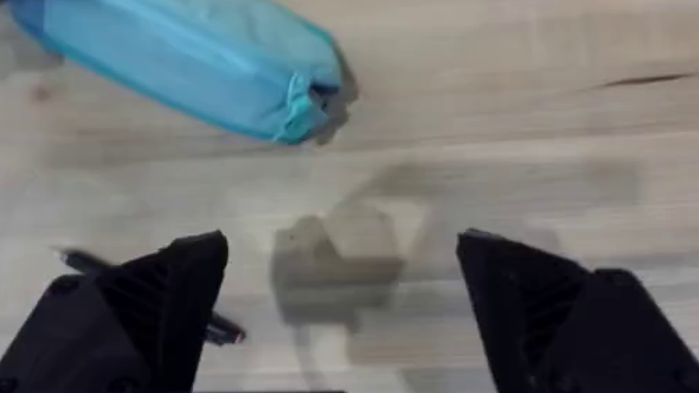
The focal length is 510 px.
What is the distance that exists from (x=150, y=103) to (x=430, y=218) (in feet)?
0.67

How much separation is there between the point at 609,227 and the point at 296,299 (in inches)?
8.19

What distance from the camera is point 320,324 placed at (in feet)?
1.11

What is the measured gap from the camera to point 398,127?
1.105ft

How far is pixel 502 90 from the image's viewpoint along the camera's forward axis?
333 mm

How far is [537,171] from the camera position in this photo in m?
0.33

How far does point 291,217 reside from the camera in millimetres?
340

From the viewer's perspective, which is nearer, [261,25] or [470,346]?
[261,25]

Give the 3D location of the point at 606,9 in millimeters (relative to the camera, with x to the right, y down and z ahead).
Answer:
(164, -120, 330)

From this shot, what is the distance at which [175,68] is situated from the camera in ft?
0.95

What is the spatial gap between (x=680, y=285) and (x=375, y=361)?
0.656 feet

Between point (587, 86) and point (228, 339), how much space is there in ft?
0.94

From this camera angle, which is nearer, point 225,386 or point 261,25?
point 261,25

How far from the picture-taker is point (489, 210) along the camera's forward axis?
0.33 m

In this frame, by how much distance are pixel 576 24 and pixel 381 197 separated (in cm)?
16.7

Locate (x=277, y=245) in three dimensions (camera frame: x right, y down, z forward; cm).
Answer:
(-4.9, 3.3, 34.0)

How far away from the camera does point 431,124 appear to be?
0.34 metres

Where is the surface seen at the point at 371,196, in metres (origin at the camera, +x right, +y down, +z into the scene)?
(0.015, 0.000, 0.337)

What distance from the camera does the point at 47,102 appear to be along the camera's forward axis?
1.148 ft

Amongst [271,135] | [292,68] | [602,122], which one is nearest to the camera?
[292,68]

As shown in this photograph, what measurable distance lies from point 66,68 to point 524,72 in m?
0.31

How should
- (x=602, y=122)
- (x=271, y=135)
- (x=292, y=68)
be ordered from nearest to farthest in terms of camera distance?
(x=292, y=68) < (x=271, y=135) < (x=602, y=122)

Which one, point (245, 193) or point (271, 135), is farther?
point (245, 193)
